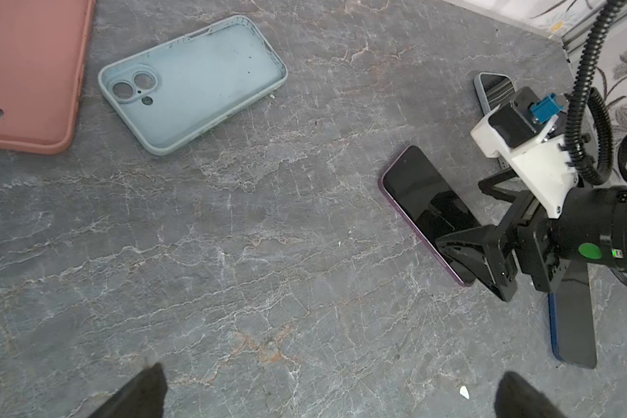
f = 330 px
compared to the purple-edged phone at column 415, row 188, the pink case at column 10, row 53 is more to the left in this shot.
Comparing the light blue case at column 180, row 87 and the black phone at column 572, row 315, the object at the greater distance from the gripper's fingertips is the black phone.
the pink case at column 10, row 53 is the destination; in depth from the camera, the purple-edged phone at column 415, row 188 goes closer
